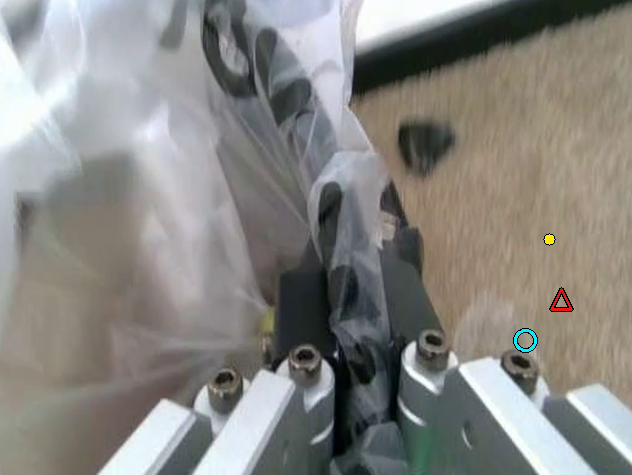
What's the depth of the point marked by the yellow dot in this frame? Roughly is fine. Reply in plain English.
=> Approximately 37 cm.
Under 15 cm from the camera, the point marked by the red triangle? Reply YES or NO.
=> NO
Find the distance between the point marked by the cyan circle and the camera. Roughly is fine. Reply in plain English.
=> Close to 34 cm.
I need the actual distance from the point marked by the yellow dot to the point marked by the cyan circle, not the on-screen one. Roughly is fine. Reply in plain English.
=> roughly 8 cm
